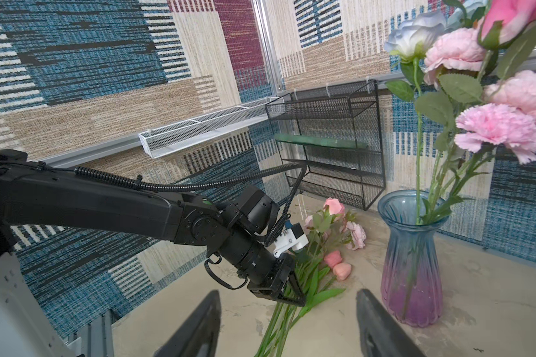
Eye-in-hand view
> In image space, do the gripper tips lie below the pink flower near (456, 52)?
Yes.
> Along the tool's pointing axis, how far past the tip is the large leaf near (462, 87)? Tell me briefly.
Around 23.1cm to go.
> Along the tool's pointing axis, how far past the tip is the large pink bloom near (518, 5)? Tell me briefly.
Around 22.1cm to go.
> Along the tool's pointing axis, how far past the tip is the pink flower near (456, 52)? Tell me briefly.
Around 25.6cm to go.
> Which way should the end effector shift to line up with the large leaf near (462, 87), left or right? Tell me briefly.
right
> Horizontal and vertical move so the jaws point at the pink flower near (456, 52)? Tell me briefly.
Move the gripper 20.9cm right and 10.1cm up.
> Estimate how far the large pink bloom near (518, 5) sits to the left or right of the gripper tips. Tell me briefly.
It comes to 23.8cm right.
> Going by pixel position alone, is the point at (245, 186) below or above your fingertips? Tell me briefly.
In the camera image, the point at (245, 186) is above the fingertips.
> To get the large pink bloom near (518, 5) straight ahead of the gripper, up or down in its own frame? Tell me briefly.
Move up.
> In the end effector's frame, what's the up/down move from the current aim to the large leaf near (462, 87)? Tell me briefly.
Should be 6.4cm up.
